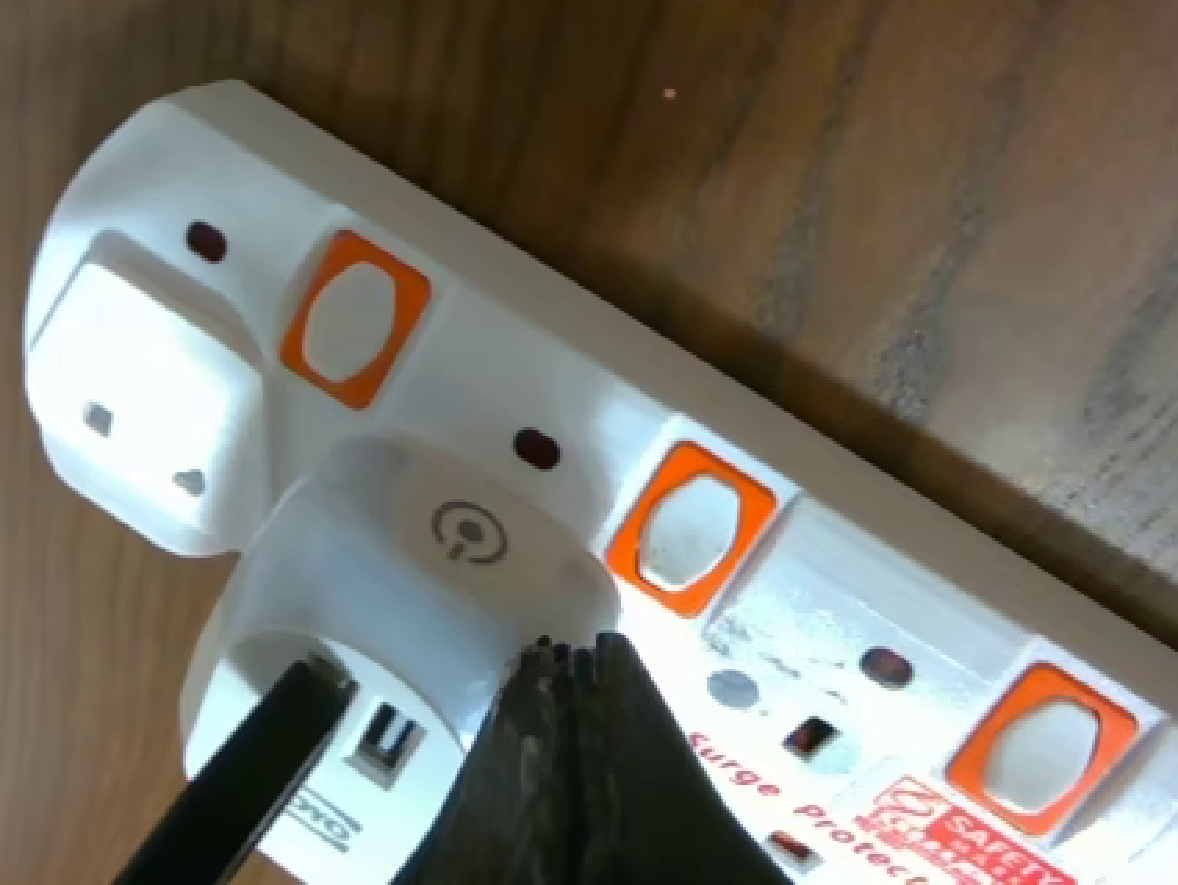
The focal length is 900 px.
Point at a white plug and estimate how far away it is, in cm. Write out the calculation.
Pixel: (142, 381)
Endpoints: (41, 326), (261, 476)
Size in pixels = √((261 - 41)² + (476 - 326)²) = 266 px
Real size ≈ 4.4 cm
Distance from the camera = focal length · real size / size in pixels = 900 · 4.4 / 266 = 14.9 cm
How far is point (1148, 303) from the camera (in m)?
0.111
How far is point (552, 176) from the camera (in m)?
0.132
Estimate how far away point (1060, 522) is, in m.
0.128
